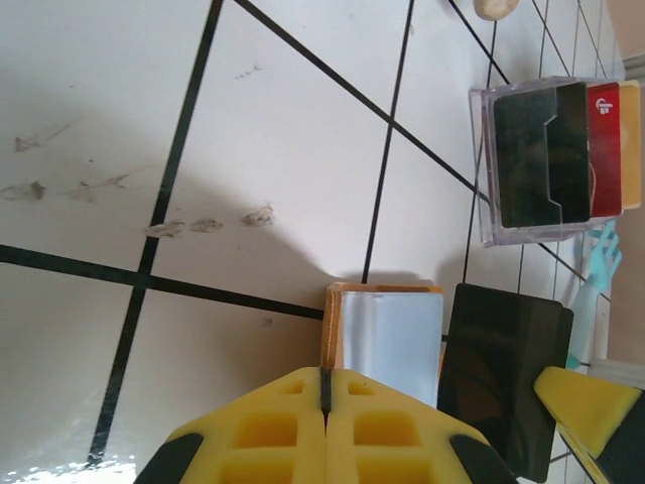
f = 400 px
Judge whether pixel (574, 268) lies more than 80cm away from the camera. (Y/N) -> N
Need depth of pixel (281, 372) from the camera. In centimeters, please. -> Around 15.1cm
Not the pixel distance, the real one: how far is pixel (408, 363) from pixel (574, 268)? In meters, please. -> Around 0.367m
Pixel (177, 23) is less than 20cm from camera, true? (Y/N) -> Y
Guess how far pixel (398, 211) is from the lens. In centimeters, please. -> Around 20.5cm
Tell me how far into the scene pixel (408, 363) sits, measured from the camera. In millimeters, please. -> Around 184mm
